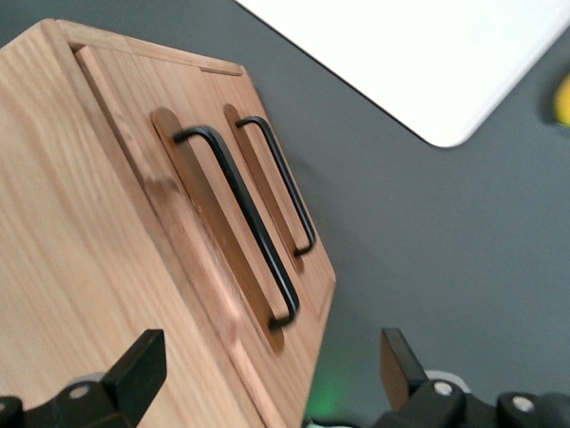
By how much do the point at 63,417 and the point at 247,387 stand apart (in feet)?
0.592

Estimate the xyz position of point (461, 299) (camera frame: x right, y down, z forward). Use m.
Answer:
(0.259, 0.125, 0.532)

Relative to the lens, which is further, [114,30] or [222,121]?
[114,30]

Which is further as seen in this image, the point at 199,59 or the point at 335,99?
the point at 335,99

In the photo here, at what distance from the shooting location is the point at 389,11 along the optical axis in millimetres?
442

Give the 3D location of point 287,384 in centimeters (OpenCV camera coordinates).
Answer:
(0.2, 13.4, 28.8)

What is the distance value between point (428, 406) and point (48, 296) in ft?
0.861

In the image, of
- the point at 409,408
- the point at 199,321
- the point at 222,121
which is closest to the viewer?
the point at 409,408

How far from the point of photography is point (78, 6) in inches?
21.23

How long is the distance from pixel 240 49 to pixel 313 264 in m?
0.311

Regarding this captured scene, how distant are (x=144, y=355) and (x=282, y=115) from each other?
438mm

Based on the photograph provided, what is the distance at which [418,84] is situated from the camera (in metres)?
0.458

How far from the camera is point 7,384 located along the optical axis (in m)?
0.303

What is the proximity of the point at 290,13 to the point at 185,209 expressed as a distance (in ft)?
1.131

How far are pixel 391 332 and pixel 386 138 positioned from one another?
39.8 centimetres

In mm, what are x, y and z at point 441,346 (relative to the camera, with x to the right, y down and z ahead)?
(243, 206, 563)

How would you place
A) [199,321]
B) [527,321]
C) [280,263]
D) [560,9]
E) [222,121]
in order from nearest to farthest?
[199,321]
[280,263]
[222,121]
[560,9]
[527,321]

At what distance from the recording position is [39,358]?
282mm

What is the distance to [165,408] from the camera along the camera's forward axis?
25.7 cm

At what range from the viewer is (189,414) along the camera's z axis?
253 millimetres

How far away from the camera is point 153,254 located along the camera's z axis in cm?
22.2

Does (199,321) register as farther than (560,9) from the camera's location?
No

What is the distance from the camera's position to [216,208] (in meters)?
0.282
